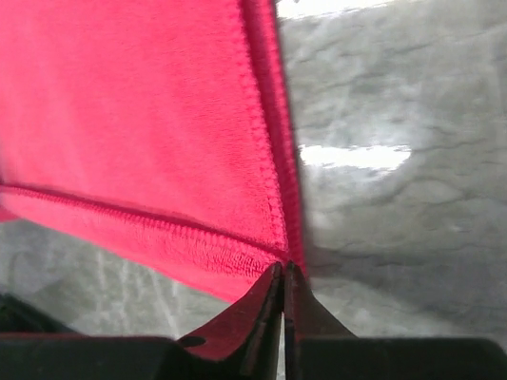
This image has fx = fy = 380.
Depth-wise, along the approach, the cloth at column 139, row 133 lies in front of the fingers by 7 centimetres.
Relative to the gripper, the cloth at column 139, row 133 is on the left.
